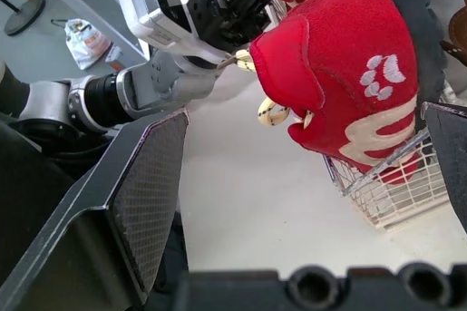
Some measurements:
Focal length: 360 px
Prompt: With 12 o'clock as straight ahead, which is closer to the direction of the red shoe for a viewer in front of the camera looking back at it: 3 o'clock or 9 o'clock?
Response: 9 o'clock

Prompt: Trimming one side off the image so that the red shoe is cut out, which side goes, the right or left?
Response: right

